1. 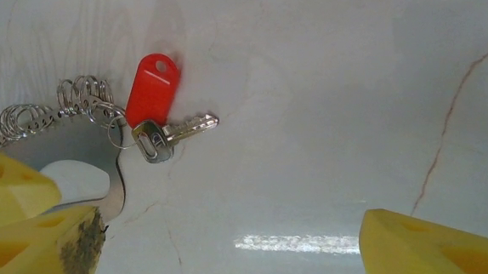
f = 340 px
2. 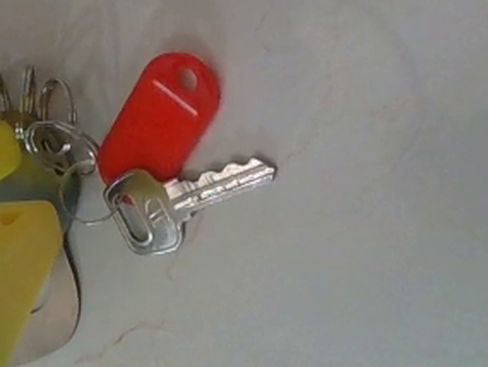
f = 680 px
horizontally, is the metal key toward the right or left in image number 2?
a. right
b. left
b. left

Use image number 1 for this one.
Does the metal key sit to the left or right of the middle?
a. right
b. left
b. left

